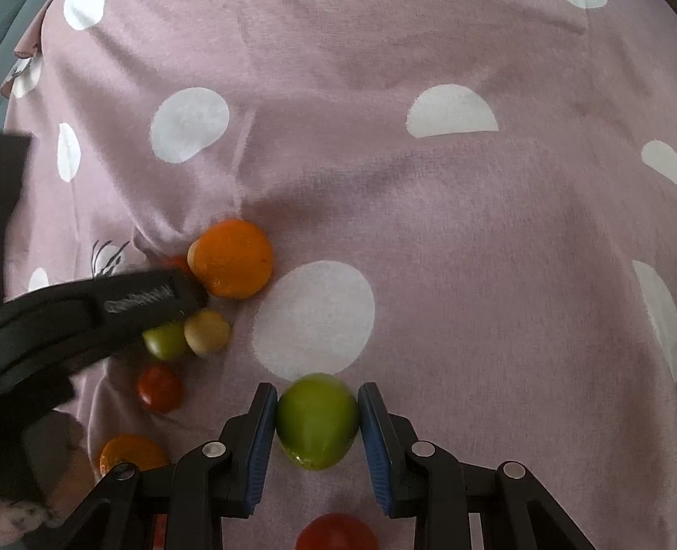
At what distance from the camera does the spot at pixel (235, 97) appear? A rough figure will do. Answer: 205 mm
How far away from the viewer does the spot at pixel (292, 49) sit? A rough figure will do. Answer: 175 mm
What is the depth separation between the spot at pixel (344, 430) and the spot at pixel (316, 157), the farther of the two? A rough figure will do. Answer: 75 mm
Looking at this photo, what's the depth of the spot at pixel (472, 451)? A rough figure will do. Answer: 101 mm
